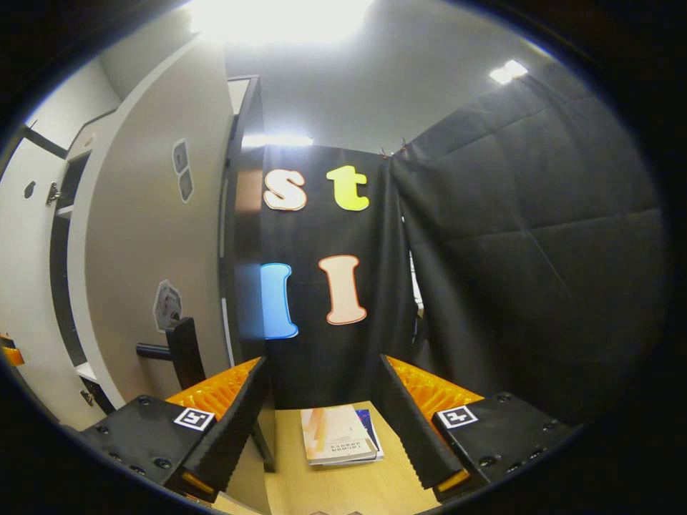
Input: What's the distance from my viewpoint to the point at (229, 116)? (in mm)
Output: 285 millimeters
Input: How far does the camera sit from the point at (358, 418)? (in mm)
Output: 533 millimeters
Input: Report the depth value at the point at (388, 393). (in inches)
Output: 4.4 inches
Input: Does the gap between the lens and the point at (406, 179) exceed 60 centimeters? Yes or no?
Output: Yes
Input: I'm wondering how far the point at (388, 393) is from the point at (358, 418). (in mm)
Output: 629 millimeters
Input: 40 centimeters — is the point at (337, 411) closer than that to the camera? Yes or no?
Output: No
